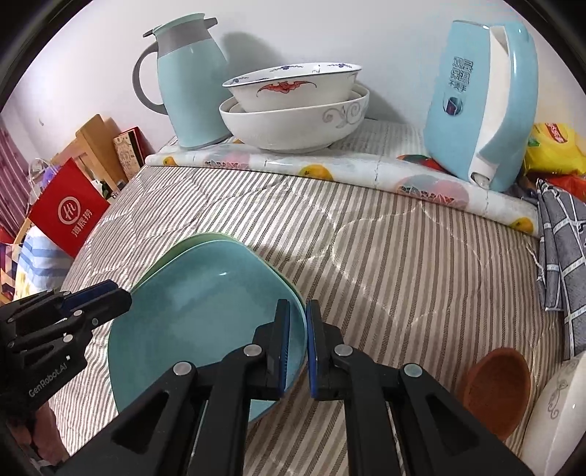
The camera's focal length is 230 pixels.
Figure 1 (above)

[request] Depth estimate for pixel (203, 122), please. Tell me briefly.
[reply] 29.5 cm or so.
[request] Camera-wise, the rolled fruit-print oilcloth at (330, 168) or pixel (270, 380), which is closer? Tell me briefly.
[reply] Pixel (270, 380) is closer to the camera.
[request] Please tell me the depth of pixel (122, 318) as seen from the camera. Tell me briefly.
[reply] It's 13.1 cm away.
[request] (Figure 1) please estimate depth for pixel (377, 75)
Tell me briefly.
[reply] It's roughly 26.1 cm from the lens.
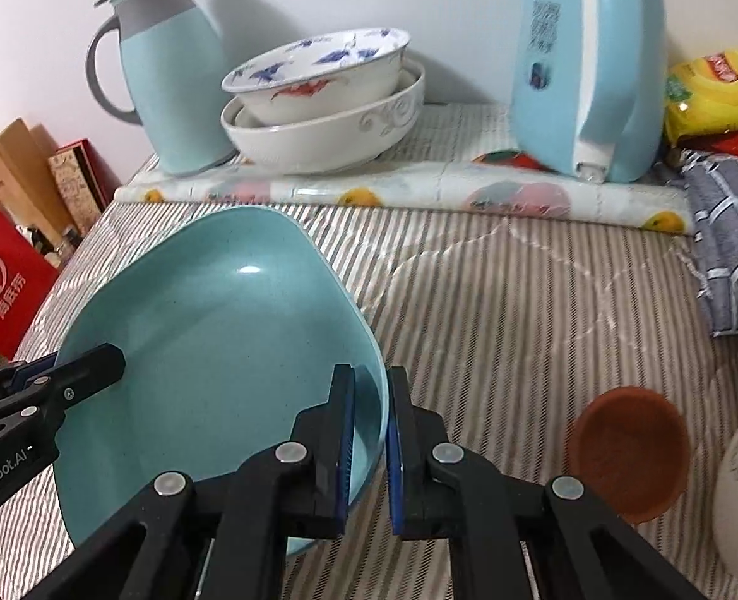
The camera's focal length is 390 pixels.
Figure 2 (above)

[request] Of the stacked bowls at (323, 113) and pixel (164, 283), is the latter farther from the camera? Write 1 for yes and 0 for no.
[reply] 0
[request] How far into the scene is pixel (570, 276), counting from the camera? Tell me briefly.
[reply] It's roughly 24.2 cm from the lens.
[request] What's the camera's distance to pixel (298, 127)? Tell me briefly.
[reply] I'd estimate 26.2 cm.
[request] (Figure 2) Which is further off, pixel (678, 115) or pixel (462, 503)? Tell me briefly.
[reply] It's pixel (678, 115).
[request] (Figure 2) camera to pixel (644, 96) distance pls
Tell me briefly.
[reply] About 20.8 cm.
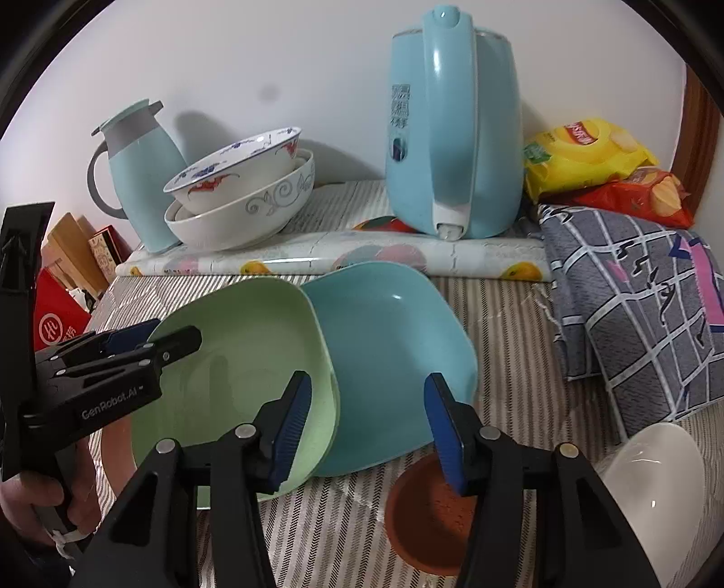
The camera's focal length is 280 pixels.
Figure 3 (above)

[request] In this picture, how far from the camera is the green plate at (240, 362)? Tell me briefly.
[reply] About 17.5 cm from the camera.
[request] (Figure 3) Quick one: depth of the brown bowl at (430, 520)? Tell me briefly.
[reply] That's 11.9 cm.
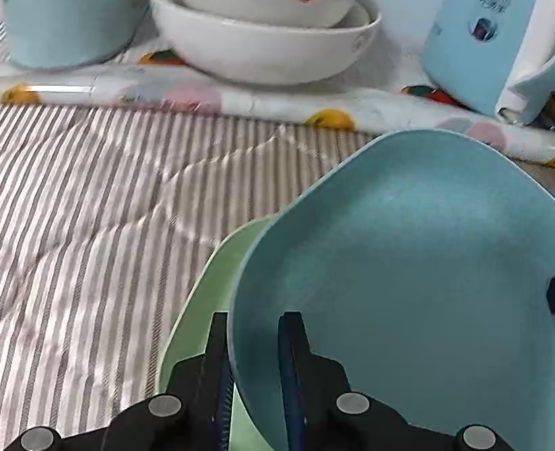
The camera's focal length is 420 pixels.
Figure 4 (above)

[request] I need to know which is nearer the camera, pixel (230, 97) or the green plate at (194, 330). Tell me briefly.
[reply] It's the green plate at (194, 330).
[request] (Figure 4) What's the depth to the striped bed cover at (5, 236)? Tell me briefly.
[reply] 22.0 cm from the camera.
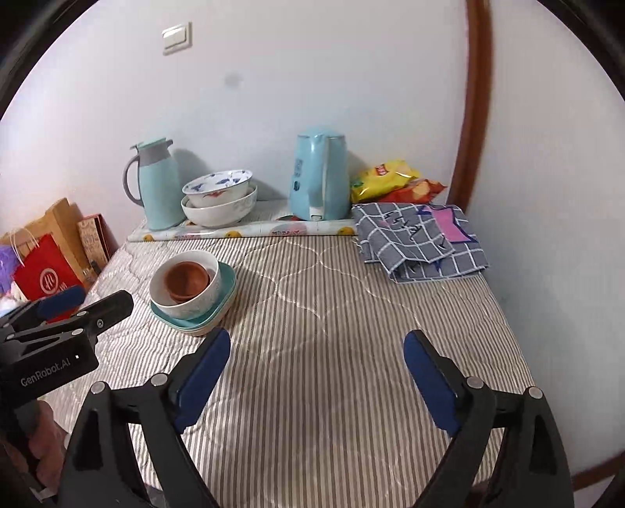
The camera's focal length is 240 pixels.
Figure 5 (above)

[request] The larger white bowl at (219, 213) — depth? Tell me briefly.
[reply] Maybe 47.8 cm.
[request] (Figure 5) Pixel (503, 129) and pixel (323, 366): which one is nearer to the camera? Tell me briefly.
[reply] Pixel (323, 366) is closer.
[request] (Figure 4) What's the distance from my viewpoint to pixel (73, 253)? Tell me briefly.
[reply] About 22.2 cm from the camera.
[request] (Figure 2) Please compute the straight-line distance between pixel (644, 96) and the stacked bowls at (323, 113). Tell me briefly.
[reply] Around 25.4 cm, point to point.
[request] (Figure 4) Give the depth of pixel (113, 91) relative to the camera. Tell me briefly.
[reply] Roughly 28.1 cm from the viewpoint.
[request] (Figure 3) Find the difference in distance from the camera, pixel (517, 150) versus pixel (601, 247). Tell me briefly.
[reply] Around 4.4 cm, I think.
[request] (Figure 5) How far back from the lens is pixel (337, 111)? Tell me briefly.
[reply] Its depth is about 52.3 cm.
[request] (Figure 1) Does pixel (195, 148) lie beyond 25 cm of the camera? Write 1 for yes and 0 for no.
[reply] 1
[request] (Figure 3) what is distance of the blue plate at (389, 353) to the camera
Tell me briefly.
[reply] 19.2 cm, roughly.
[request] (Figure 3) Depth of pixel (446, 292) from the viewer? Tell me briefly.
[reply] Around 22.4 cm.
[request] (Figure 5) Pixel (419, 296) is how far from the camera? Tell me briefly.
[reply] 39.1 cm.
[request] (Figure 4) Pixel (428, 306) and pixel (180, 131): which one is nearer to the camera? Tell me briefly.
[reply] Pixel (428, 306), I think.
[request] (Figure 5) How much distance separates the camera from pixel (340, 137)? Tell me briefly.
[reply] It's 45.9 cm away.
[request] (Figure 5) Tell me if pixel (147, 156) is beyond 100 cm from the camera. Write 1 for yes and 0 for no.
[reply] 0
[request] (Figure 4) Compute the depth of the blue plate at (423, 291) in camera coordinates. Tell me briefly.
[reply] 15.2 cm or so.
